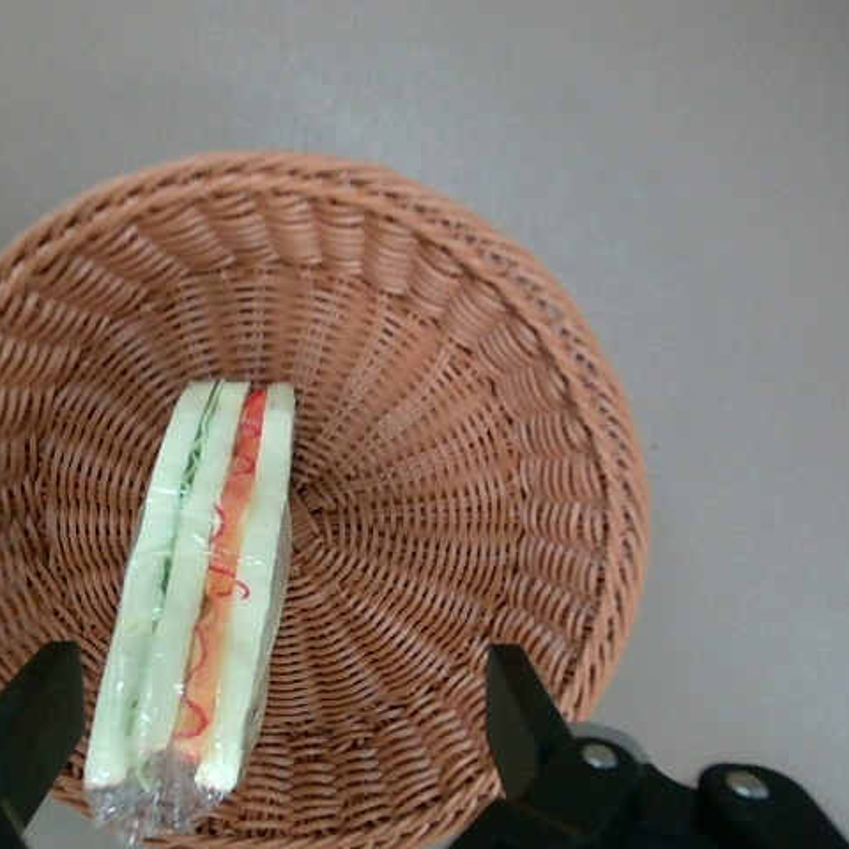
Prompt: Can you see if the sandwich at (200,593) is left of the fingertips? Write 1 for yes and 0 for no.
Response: 1

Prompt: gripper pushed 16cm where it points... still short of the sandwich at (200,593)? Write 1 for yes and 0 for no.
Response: 0

